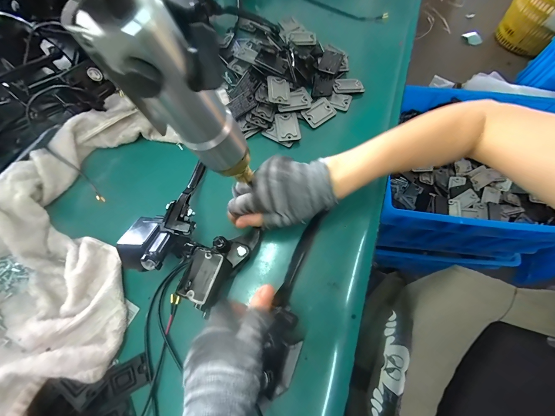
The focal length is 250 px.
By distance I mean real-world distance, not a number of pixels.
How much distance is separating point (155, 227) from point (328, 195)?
198mm

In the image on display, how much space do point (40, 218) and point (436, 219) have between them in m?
0.693

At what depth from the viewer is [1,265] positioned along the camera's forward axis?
308 millimetres

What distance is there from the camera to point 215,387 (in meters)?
0.192

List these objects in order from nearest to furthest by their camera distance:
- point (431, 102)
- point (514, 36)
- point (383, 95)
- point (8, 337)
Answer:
point (8, 337)
point (383, 95)
point (431, 102)
point (514, 36)

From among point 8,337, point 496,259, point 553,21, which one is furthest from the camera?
point 553,21

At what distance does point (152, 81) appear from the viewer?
11.6 centimetres

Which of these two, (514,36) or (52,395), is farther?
(514,36)

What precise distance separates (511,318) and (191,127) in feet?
0.854

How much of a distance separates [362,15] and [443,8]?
193.5 cm

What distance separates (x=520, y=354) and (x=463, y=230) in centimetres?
49.9

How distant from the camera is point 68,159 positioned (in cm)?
35.4

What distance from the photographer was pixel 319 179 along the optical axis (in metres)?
0.284

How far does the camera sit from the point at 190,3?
433 mm

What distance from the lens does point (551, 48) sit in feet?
4.212

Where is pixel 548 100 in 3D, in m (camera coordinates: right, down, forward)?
(0.718, -0.284, 0.663)

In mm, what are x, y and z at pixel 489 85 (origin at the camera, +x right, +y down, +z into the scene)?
(1001, -580, 1183)

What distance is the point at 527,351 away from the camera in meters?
0.174

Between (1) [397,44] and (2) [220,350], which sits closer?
(2) [220,350]

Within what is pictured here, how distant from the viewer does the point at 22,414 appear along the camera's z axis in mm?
237

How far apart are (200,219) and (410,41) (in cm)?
52.4

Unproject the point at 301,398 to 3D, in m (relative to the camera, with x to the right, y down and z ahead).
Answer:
(0.026, 0.208, 0.274)

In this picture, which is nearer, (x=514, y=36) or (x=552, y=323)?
(x=552, y=323)
